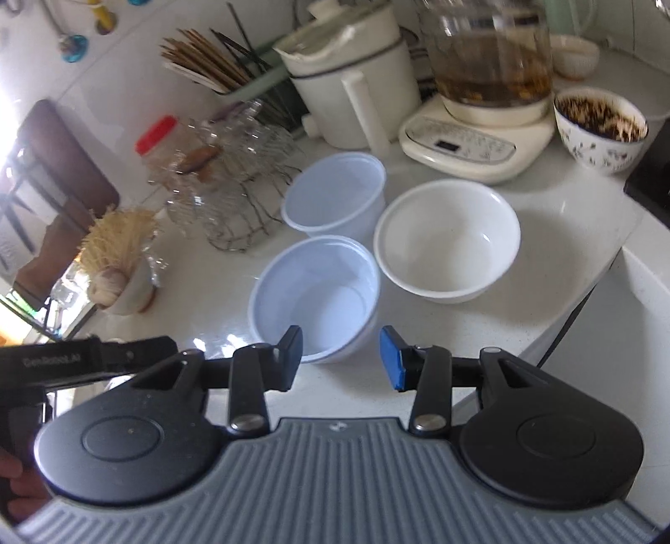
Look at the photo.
the depth at the surface at (277, 9)?
=> About 0.428 m.
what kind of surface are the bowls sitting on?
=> they're on a shiny white countertop.
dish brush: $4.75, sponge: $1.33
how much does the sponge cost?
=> the sponge costs $1.33.
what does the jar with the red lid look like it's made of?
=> clear glass or plastic
Between the surface at (277, 9) and the white ceramic bowl seen at (448, 239), what's the distance?
=> Approximately 0.517 m.
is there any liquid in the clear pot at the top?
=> yes, some brownish liquid
Is distance camera to the white ceramic bowl seen at (448, 239) smaller than 0.2 m? True or false?
=> False
